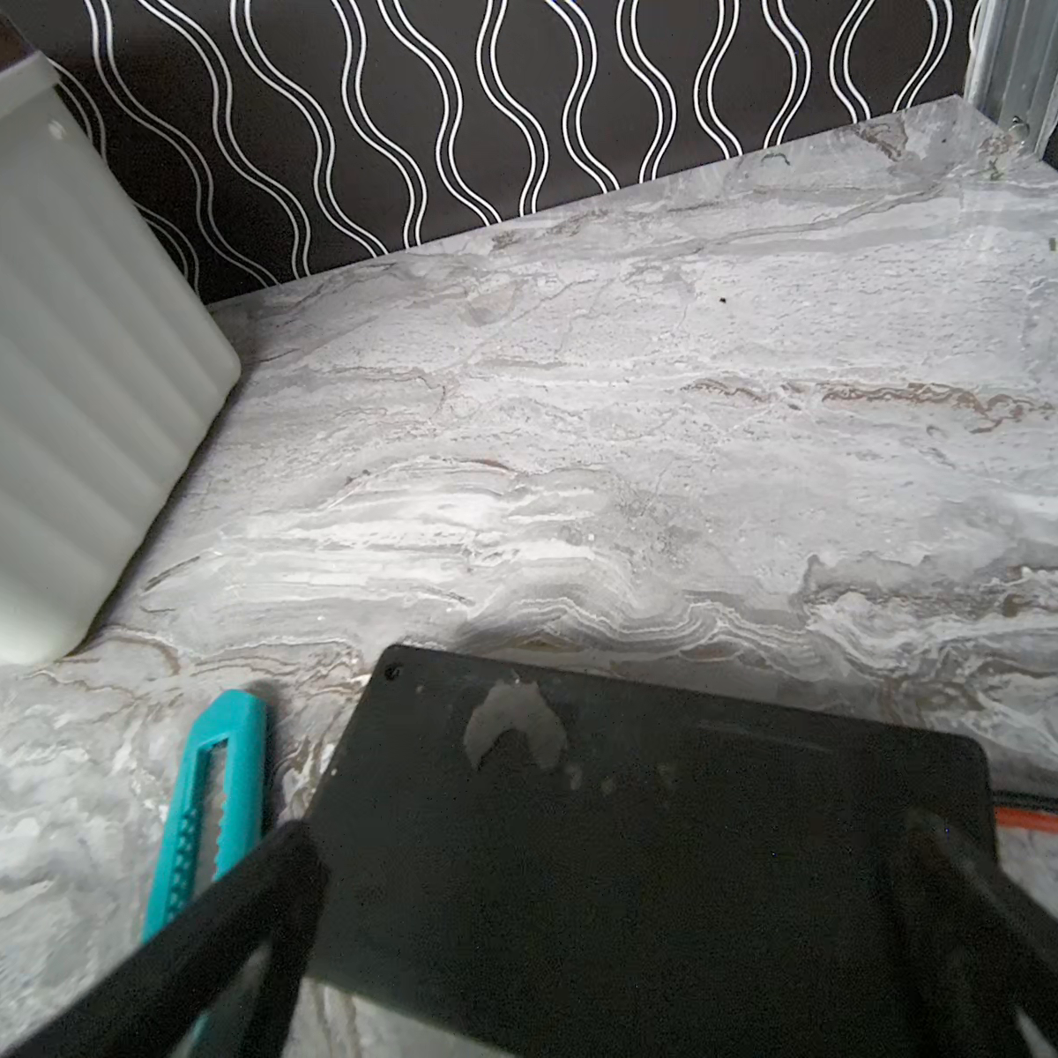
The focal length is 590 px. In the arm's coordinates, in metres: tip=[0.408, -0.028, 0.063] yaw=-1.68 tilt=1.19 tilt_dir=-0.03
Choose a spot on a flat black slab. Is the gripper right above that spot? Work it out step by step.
Flat black slab: pixel (663, 778)
Going straight down, the gripper lands at: (643, 893)
Gap right in the picture ≈ 0.005 m
Gap up in the picture ≈ 0.020 m
Picture right, in the arm's axes = (cos(yaw), sin(yaw)) = (cos(-1.68), sin(-1.68)) = (-0.109, -0.994)
Picture up, in the arm's axes = (-sin(yaw), cos(yaw)) = (0.994, -0.109)
Move = gap right * picture right + gap up * picture up = 0.005 * (-0.109, -0.994) + 0.020 * (0.994, -0.109) = (0.019, -0.007) m
Target = tip + move = (0.408, -0.028) + (0.019, -0.007) = (0.427, -0.035) m
Length of the move = sqrt(0.019^2 + (-0.007)^2) = 0.02025 m
Lined up (within 0.02 m)? 0.02025 >= 0.02, so no
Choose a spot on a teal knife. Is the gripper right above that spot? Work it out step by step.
Teal knife: pixel (216, 805)
Going straight down, the gripper lands at: (643, 893)
Gap right in the picture ≈ -0.126 m
Gap up in the picture ≈ 0.028 m
Picture right, in the arm's axes = (cos(yaw), sin(yaw)) = (cos(-1.68), sin(-1.68)) = (-0.109, -0.994)
Picture up, in the arm's axes = (-sin(yaw), cos(yaw)) = (0.994, -0.109)
Move = gap right * picture right + gap up * picture up = -0.126 * (-0.109, -0.994) + 0.028 * (0.994, -0.109) = (0.042, 0.122) m
Target = tip + move = (0.408, -0.028) + (0.042, 0.122) = (0.450, 0.094) m
Length of the move = sqrt(0.042^2 + 0.122^2) = 0.129 m
Lined up (within 0.02 m)? 0.129 >= 0.02, so no
